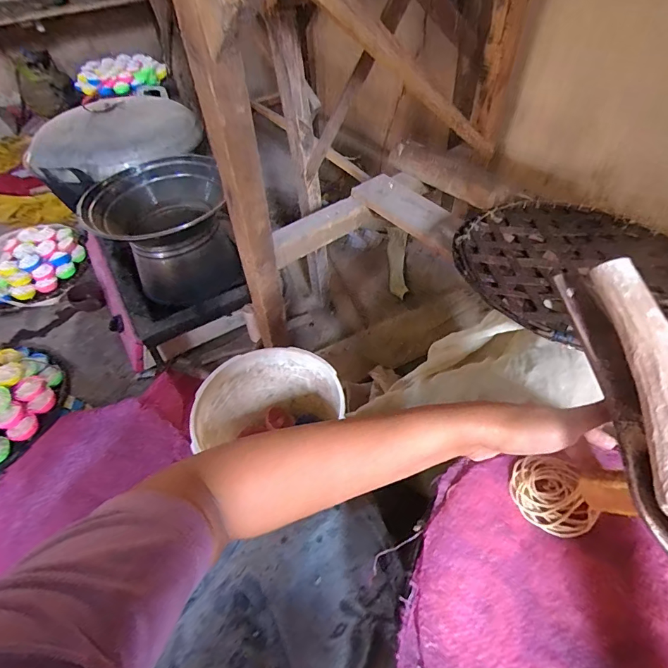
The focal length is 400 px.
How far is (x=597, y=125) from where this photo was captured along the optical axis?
2.766ft

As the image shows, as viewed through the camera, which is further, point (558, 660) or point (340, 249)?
point (340, 249)

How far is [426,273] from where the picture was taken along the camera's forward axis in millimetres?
1200

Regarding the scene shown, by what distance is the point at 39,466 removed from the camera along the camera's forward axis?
78.5 centimetres

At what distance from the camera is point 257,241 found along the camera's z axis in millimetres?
646

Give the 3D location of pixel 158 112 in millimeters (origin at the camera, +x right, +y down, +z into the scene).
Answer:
(-454, -574, 1027)

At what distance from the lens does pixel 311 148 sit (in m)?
0.779

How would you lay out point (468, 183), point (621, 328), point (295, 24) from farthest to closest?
point (468, 183) → point (295, 24) → point (621, 328)

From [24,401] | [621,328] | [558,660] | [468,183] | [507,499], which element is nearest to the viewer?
[621,328]

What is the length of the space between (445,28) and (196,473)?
92.5cm

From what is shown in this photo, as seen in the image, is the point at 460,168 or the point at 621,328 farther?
the point at 460,168

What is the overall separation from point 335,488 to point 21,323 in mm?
1177

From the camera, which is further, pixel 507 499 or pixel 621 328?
pixel 507 499

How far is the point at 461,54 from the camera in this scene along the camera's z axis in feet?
2.913

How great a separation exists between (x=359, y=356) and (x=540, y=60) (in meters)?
0.761

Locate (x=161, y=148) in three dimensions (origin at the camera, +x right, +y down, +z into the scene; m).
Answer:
(-0.452, -0.487, 1.040)

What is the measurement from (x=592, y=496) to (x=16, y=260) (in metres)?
1.474

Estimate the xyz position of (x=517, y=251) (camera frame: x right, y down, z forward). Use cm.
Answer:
(26.4, -11.9, 57.1)

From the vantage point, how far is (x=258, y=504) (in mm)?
296

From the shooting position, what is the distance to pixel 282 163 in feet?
5.605

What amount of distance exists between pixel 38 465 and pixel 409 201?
2.926ft

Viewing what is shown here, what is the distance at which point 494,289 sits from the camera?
1.631ft

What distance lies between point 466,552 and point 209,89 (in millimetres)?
560
